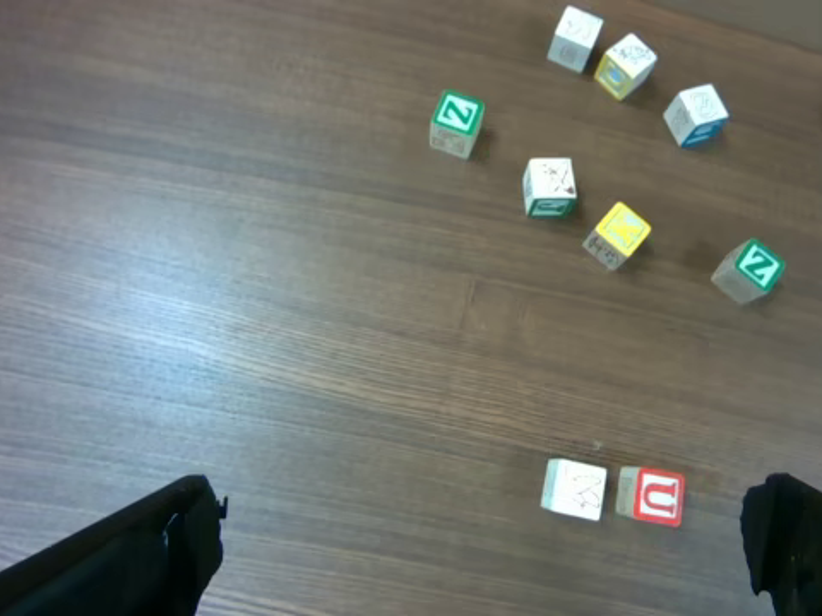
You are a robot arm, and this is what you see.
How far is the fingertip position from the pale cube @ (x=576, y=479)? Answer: Something like 0.248 meters.
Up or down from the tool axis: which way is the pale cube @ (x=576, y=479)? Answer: Move the gripper down.
